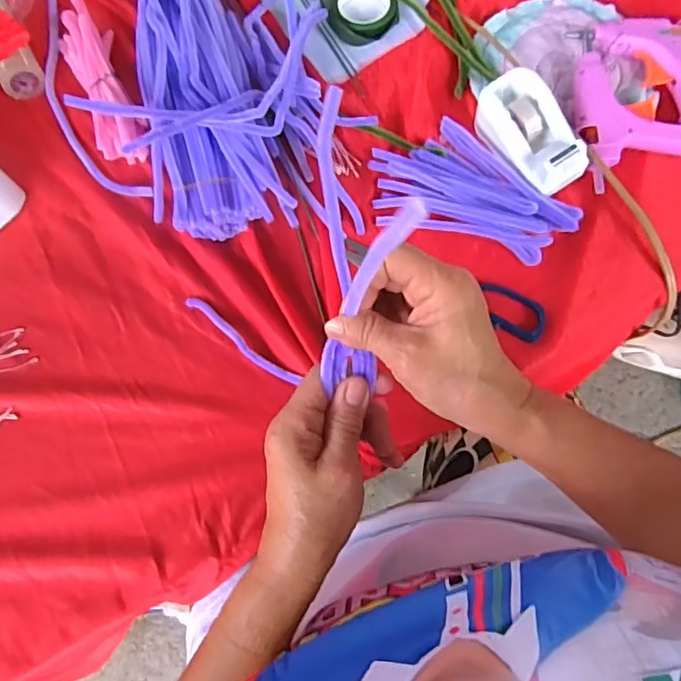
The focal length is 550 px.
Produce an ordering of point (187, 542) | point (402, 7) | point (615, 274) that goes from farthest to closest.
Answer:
1. point (402, 7)
2. point (615, 274)
3. point (187, 542)

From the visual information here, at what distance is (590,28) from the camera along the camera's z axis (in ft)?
1.672

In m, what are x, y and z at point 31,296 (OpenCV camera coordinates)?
(-0.267, -0.038, 0.462)

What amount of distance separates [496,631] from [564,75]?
490mm

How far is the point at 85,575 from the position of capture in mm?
409

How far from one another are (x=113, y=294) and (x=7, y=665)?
0.950ft

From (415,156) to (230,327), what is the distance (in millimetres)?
218

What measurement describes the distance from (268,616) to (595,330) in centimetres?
34.3

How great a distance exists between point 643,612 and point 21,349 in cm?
46.6

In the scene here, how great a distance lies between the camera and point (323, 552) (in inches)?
11.57

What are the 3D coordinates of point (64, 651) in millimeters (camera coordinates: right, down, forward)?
(-204, 228, 400)

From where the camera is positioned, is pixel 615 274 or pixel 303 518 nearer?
pixel 303 518

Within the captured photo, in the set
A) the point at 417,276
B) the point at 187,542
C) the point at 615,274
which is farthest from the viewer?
the point at 615,274

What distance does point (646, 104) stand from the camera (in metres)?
0.492

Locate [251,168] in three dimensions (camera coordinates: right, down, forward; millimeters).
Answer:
(-73, -141, 446)

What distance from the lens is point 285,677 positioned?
0.754 ft

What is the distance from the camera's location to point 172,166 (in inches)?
17.57

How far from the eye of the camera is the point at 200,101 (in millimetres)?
453

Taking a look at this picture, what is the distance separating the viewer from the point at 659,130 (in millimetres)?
483

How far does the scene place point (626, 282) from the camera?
46.6 centimetres

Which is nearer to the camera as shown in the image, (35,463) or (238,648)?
(238,648)

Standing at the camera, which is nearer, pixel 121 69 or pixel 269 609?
pixel 269 609

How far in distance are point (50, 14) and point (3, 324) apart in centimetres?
31.1
